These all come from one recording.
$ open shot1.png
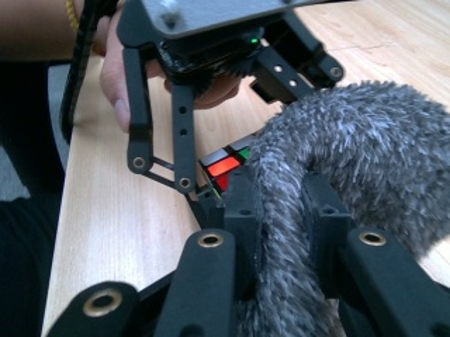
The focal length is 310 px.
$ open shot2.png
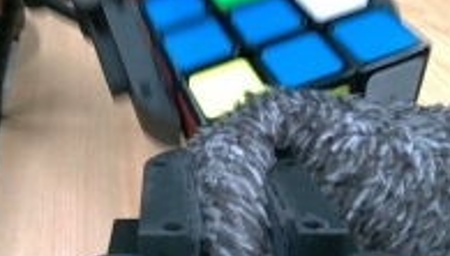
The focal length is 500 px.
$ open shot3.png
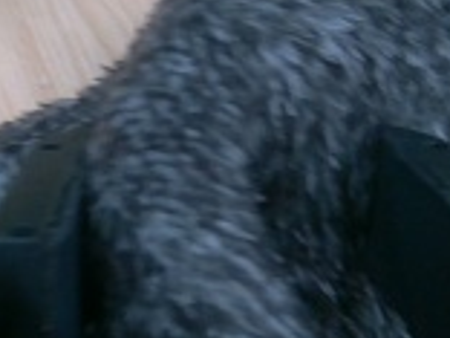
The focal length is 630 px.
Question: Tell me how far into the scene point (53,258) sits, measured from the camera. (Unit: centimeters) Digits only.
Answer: 6.8

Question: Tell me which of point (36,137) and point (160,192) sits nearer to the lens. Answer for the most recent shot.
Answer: point (160,192)

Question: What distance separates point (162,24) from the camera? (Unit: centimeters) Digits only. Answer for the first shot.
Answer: 8.2

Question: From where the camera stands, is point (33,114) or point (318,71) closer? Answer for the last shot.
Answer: point (318,71)

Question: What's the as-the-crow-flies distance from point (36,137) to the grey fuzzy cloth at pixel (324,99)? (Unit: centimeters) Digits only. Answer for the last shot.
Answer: 4.8

